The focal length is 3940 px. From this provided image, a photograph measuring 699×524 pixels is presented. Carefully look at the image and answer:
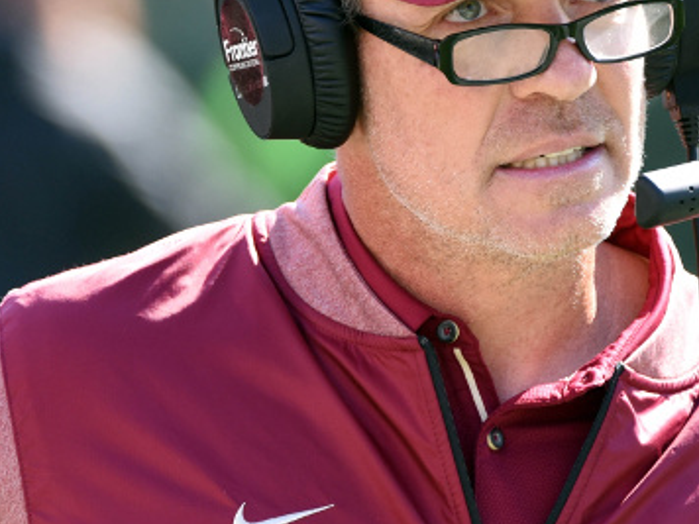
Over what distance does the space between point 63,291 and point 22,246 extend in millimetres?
4390

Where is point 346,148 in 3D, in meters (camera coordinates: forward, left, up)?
(4.87, 0.00, 0.14)

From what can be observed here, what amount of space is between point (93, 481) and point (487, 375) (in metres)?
0.53

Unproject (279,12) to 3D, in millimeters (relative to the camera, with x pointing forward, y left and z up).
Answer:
(4613, 82, 292)

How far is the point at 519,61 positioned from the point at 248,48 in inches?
17.2

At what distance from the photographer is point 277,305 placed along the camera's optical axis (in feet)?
14.9

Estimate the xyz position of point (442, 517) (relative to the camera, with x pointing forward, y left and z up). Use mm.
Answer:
(4294, -102, -278)

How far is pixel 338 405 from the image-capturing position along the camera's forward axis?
439cm

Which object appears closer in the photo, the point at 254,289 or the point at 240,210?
the point at 254,289

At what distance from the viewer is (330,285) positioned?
4.60 m

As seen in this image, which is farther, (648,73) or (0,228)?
(0,228)

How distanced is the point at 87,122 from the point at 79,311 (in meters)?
4.64

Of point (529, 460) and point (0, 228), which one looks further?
point (0, 228)

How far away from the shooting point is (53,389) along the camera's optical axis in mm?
4382

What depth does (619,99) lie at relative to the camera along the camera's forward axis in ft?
15.0

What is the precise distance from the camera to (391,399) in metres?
4.41

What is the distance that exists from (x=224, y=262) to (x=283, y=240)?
4.0 inches

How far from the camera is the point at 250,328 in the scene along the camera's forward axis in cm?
450

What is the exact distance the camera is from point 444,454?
4.33 m

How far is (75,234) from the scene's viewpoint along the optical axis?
8.95 metres

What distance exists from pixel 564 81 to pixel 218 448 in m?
0.57
